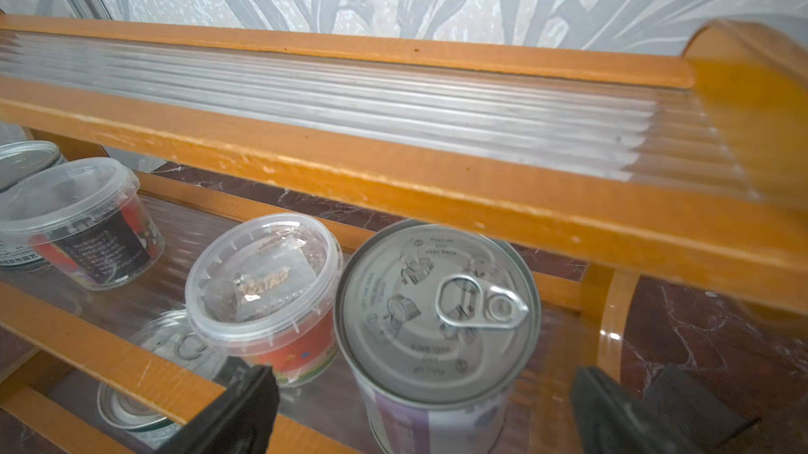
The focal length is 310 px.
### Is the pull-tab tin at (438, 306) within a radius of 5 cm around the gripper fingertips?
Options: No | Yes
Yes

